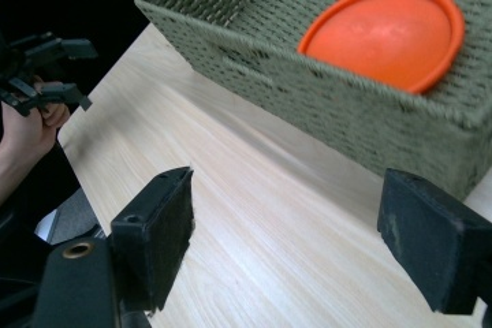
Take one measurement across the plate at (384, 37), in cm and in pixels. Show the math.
True size ≈ 14.6 cm
Opposite edges: (298, 47), (459, 47)
Apparent size = 459 − 298 = 161 px
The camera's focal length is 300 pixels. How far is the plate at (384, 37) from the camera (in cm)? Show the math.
Distance from the camera = focal length × true size ÷ apparent size = 300 × 14.6 ÷ 161 = 27.2 cm
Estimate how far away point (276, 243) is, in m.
0.268
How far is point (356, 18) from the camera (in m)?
0.305
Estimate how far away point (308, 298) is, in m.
0.236
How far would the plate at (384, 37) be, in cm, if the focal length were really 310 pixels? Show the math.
Distance from the camera = focal length × true size ÷ apparent size = 310 × 14.6 ÷ 161 = 28.1 cm
